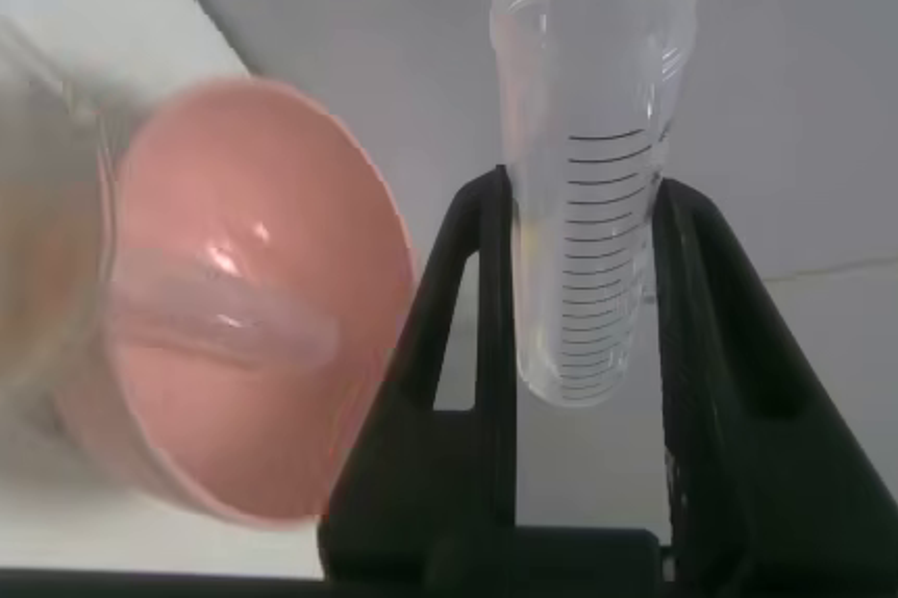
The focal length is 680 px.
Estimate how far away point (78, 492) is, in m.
0.218
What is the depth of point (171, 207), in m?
0.241
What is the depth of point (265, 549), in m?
0.286
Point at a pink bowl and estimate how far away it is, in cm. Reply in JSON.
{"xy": [253, 194], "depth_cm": 26.5}
